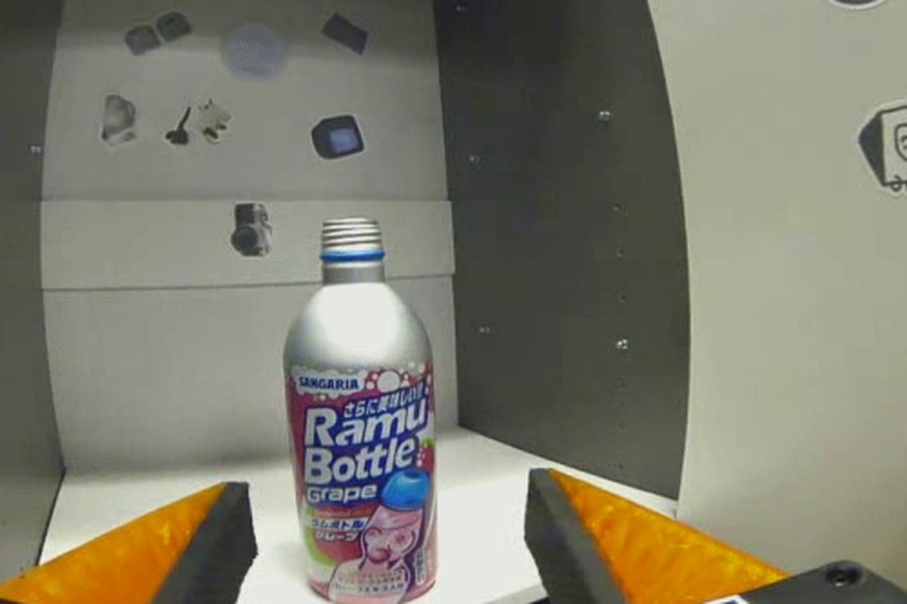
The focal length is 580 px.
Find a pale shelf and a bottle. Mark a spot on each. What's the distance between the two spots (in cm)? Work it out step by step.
Pale shelf: pixel (490, 579), depth ≈ 22.6 cm
Bottle: pixel (360, 416), depth ≈ 21.2 cm
Gap across the image ≈ 12.5 cm
Depth gap = 22.6 − 21.2 = 1.4 cm
Straight-line distance = √(gap across the image² + depth gap²) = √(12.5² + 1.4²) = 12.6 cm
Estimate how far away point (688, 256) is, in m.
0.268
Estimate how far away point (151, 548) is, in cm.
10.2
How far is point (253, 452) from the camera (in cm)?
43.2
